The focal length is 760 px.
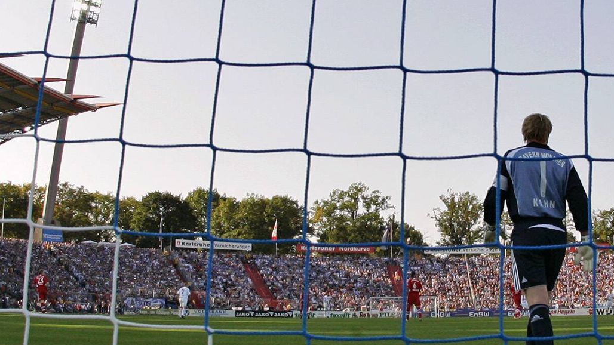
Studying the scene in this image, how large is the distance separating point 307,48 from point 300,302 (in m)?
27.1

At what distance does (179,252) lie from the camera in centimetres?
3889

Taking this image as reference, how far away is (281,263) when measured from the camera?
35188mm

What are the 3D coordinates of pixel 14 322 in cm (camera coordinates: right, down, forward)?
(-543, 278, 1415)

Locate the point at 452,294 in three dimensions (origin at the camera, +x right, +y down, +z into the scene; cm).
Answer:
(591, 496, 3110)

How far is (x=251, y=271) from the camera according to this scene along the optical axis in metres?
34.0

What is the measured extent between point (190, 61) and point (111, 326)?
9338 mm

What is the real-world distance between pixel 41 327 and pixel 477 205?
992 inches

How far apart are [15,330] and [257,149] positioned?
885 centimetres

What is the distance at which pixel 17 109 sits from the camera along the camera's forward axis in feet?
75.5

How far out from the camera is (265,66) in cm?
409

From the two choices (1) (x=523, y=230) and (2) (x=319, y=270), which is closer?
(1) (x=523, y=230)

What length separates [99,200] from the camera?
66022 millimetres

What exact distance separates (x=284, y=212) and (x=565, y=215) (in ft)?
172

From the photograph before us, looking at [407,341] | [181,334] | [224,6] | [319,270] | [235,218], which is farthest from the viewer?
[235,218]

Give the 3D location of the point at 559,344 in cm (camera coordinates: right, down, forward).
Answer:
(270, 183, 818)

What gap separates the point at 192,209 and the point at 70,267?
30.1m

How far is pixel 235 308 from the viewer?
2876 centimetres

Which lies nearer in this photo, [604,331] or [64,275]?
[604,331]

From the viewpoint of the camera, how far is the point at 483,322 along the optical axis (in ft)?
58.9

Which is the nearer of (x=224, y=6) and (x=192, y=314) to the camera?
(x=224, y=6)

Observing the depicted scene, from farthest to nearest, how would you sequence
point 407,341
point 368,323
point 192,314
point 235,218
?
point 235,218, point 192,314, point 368,323, point 407,341

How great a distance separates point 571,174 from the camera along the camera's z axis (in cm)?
457
